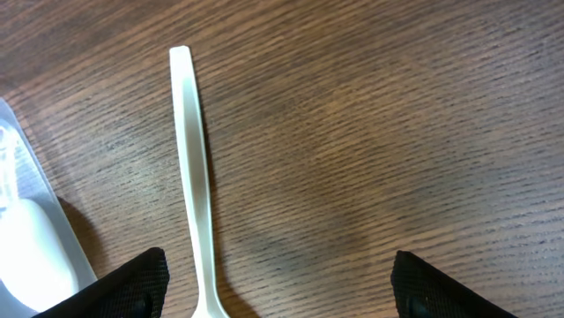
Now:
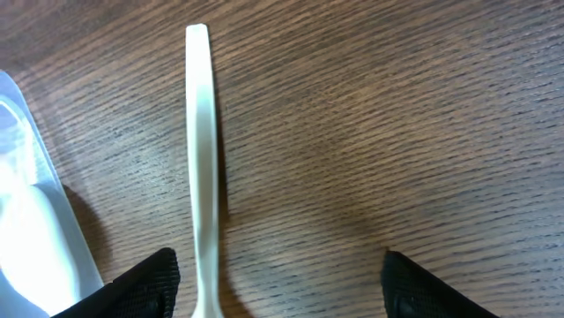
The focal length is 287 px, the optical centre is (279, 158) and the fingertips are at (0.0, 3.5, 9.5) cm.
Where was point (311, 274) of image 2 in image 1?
[293, 266]
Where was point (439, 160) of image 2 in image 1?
[398, 162]
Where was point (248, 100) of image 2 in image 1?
[231, 114]
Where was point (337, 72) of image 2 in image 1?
[309, 89]
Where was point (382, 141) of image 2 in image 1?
[350, 148]
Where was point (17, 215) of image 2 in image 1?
[12, 227]
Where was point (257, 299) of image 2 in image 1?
[246, 292]
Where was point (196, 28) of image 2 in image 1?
[178, 50]
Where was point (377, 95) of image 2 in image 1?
[344, 108]
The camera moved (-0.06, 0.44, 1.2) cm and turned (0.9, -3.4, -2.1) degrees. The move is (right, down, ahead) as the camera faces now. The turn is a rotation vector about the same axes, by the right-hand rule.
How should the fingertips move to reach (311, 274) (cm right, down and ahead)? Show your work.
In image 1: (293, 266)
Lens distortion: small
Corrected for the turn = (293, 266) rotated by (-0.9, 3.4, 2.1) degrees = (306, 272)
Parallax in x = 306 − 311 = -5 px, too small to triangulate
Depth ≈ 10.3 cm
Right of the camera = (x − centre x) × depth ÷ focal length = (311 − 279) × 10.3 ÷ 287 = 1.1 cm
Down from the camera = (y − centre y) × depth ÷ focal length = (274 − 158) × 10.3 ÷ 287 = 4.2 cm
From the fingertips = (right, down, depth) − fingertips = (1.1, 4.2, 10.3) − (0.0, 3.5, 9.5) = (1.1, 0.7, 0.8) cm
Between the fingers? yes
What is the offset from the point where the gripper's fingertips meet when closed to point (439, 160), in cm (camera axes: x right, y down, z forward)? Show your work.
In image 1: (398, 162)
Lens distortion: small
Corrected for the turn = (398, 162) rotated by (-0.9, 3.4, 2.1) degrees = (418, 171)
Parallax in x = 418 − 439 = -21 px
Pixels from centre = 418 − 279 = 139 px
Depth = (focal length × move right − pixels from centre × move ahead) ÷ parallax = (287 × (-0.06) − 139 × 1.2) ÷ (-21) = (-17.22 − 166.8) ÷ (-21) = -184.02 ÷ (-21) = 8.8 cm
Right of the camera = (x − centre x) × depth ÷ focal length = (439 − 279) × 8.8 ÷ 287 = 4.9 cm
Down from the camera = (y − centre y) × depth ÷ focal length = (160 − 158) × 8.8 ÷ 287 = 0.1 cm
From the fingertips = (right, down, depth) − fingertips = (4.9, 0.1, 8.8) − (0.0, 3.5, 9.5) = (4.9, -3.4, -0.7) cm
Between the fingers? no
